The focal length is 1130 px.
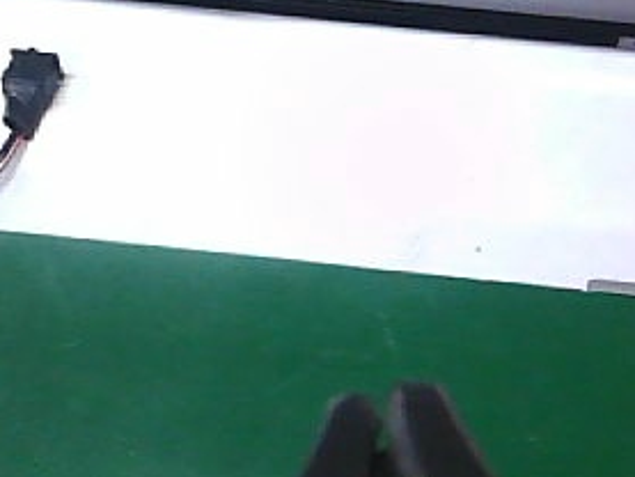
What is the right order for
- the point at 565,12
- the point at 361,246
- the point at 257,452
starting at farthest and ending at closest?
the point at 565,12 > the point at 361,246 > the point at 257,452

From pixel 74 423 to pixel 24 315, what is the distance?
0.133 ft

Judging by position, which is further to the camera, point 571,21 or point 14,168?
point 571,21

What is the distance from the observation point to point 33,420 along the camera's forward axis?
0.333 m

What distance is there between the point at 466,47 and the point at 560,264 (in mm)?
121

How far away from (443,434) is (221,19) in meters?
0.438

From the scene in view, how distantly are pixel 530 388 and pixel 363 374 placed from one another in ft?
0.163

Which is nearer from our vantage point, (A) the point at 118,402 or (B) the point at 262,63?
(A) the point at 118,402

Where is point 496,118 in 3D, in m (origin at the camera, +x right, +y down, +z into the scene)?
(0.077, -0.052, 0.482)

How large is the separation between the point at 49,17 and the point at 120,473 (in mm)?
269

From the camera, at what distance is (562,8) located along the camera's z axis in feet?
1.632

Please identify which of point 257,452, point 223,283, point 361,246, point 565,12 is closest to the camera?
point 257,452

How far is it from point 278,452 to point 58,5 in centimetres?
28.4

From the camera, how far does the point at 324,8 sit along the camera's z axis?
521 mm

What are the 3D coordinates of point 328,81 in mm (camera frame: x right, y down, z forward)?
(5, -70, 497)

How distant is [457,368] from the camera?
1.111 ft

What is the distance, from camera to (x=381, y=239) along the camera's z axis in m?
0.449

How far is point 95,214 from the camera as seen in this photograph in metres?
0.460

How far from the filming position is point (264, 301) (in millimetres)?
352

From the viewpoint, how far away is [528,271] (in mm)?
438

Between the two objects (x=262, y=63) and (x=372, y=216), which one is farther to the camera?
(x=262, y=63)

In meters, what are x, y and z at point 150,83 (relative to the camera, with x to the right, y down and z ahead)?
(-0.074, -0.068, 0.499)

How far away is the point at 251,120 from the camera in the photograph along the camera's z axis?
19.12 inches
